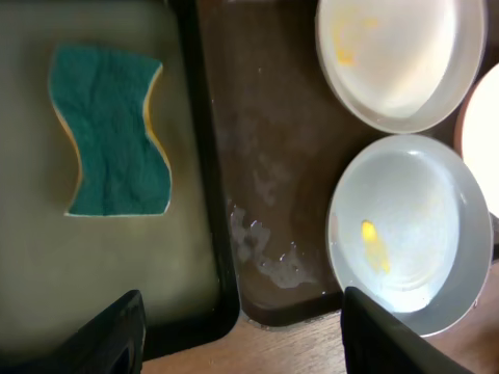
- Should someone behind the camera, looking the same way, grab the green-and-yellow sponge with their left or right hand to avoid reaching across their body? Return JSON.
- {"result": "left"}
- Between the green-and-yellow sponge and the image centre, which has the smaller pixel x-coordinate, the object or the centre? Return JSON.
- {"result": "the object"}
